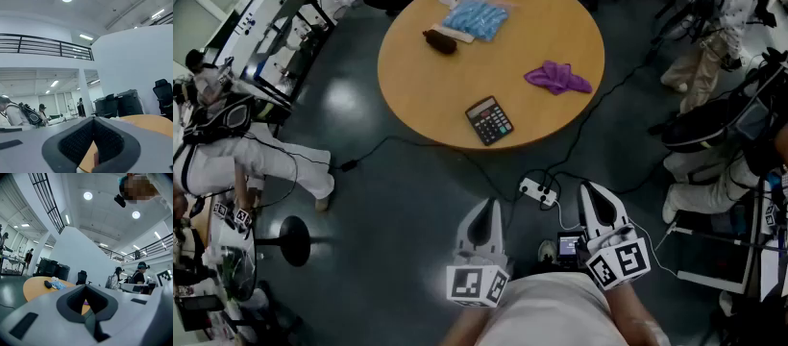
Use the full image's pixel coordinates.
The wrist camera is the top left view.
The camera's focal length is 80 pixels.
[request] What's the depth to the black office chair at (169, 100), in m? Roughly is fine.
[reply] 1.38 metres
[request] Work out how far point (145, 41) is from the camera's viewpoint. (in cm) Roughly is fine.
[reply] 182 centimetres
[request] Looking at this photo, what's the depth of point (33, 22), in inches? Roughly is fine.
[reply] 104 inches
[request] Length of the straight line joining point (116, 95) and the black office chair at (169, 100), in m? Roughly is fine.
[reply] 1.36 metres
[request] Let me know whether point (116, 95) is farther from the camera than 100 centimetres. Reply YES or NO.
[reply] YES
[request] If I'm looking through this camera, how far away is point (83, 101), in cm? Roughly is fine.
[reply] 306 centimetres
